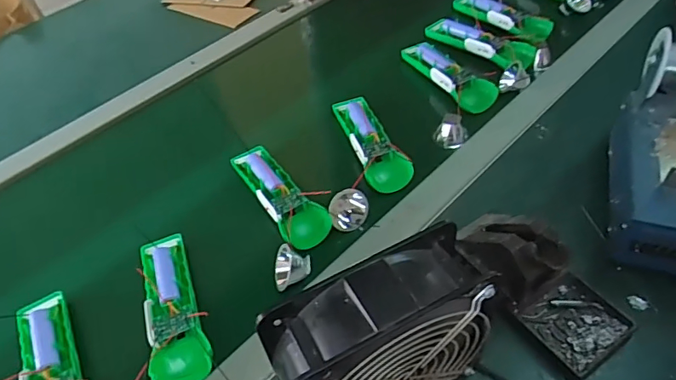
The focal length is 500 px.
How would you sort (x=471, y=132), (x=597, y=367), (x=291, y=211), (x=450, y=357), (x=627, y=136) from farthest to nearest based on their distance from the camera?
(x=471, y=132), (x=291, y=211), (x=627, y=136), (x=597, y=367), (x=450, y=357)

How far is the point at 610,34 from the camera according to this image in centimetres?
56.4

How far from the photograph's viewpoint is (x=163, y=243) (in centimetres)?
50.2

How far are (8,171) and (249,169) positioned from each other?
31.3 cm

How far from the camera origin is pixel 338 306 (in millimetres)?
299

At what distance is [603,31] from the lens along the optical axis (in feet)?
1.886

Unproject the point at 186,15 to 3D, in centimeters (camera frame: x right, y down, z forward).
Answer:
(-23.8, -27.3, 78.3)

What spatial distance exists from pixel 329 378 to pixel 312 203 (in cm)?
24.6

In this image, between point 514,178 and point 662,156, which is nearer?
point 662,156

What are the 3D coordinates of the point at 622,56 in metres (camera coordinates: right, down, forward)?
(0.297, -0.139, 0.522)

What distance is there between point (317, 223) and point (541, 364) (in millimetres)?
235

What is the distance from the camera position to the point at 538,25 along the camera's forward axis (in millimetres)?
597

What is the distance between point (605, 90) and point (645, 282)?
0.199m

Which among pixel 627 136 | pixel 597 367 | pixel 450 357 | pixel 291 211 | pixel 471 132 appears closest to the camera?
pixel 450 357

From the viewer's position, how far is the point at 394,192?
0.520 metres

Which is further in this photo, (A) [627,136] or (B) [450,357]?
(A) [627,136]

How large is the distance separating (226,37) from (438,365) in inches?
21.85

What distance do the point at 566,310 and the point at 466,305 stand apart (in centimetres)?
15.7

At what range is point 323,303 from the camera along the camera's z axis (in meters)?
0.304

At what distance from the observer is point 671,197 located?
38.1 centimetres

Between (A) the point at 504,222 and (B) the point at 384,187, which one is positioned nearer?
(A) the point at 504,222

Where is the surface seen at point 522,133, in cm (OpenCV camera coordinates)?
(19.5, -6.0, 52.9)

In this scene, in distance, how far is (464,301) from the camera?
30.5 centimetres
